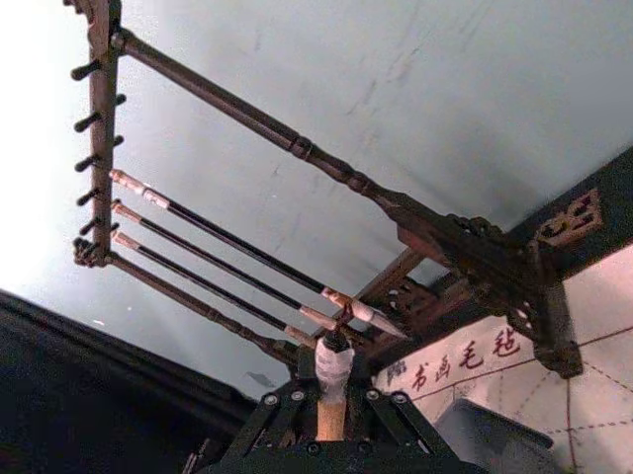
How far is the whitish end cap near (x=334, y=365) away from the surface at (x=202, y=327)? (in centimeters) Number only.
67
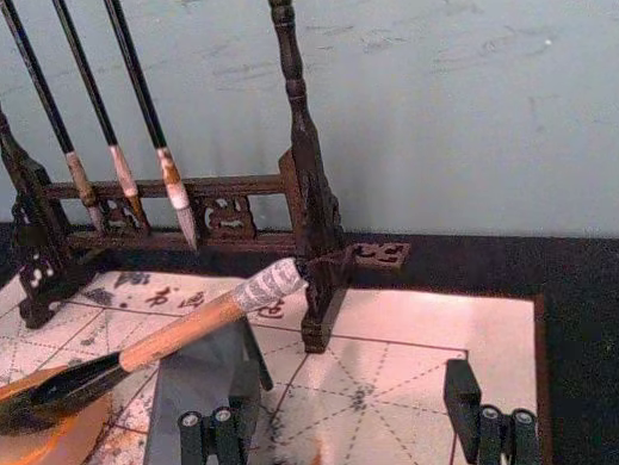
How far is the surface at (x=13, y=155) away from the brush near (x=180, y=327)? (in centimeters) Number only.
25
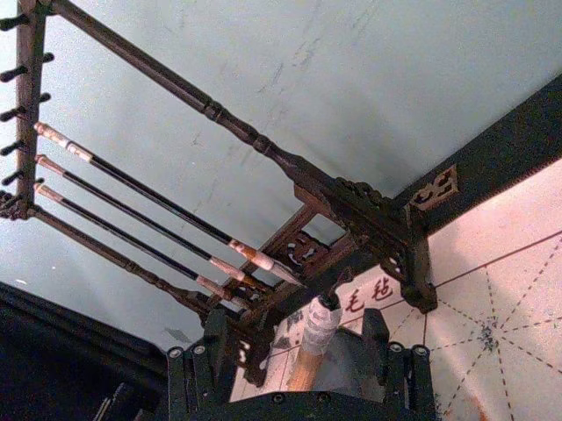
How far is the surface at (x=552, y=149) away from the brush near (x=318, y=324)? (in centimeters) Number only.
20
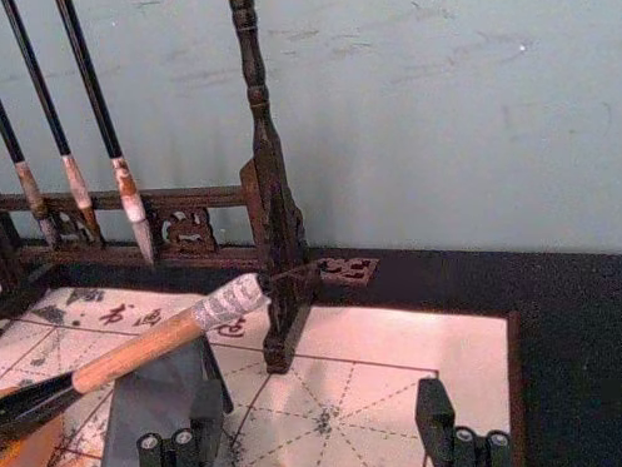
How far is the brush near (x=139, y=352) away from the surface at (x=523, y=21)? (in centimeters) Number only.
30
